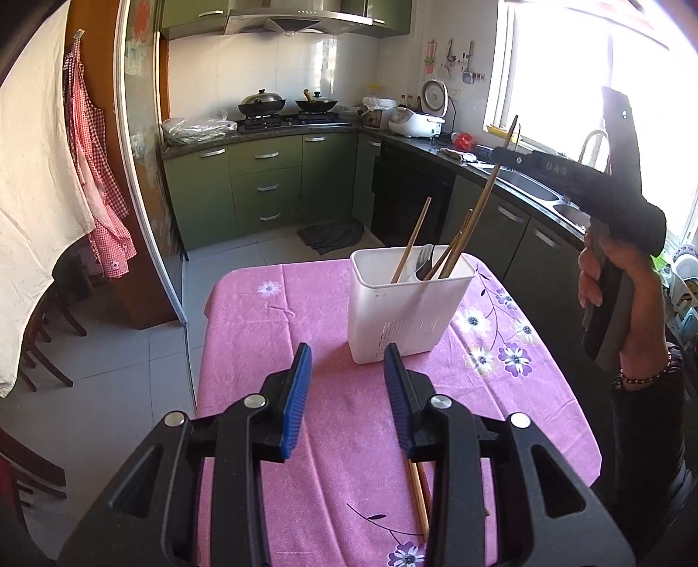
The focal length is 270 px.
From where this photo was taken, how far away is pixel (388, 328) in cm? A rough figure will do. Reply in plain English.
32 cm or so.
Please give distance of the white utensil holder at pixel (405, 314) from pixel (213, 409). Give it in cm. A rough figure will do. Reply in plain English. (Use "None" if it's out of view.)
About 28 cm.
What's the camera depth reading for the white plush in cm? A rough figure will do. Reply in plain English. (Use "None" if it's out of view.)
None
